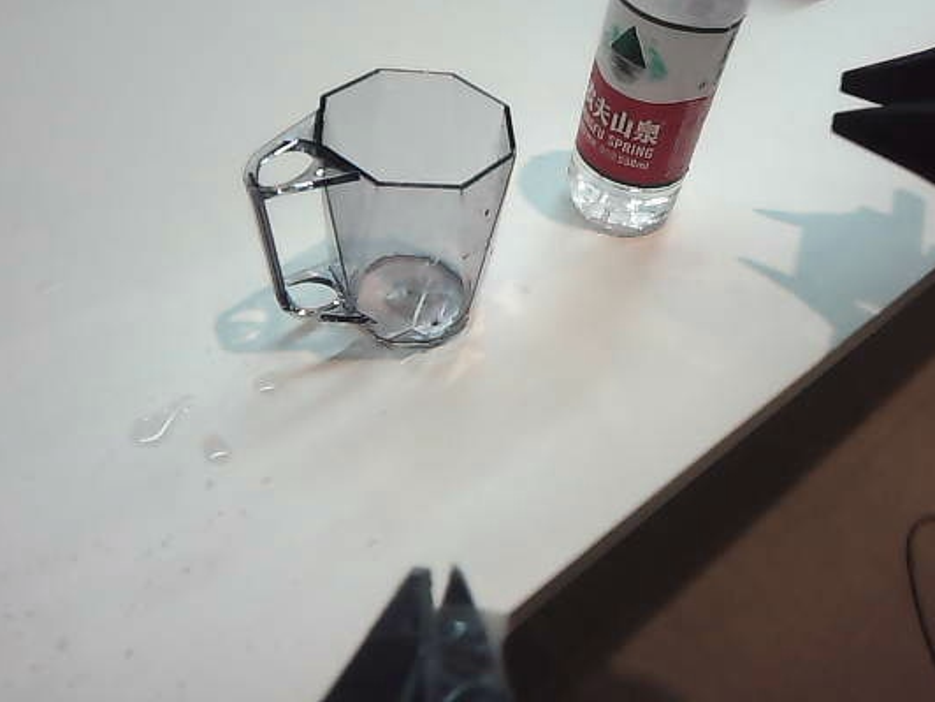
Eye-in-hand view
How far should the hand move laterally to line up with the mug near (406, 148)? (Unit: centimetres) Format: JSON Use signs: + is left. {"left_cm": 4.1}
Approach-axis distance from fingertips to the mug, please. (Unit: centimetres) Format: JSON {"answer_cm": 27.4}
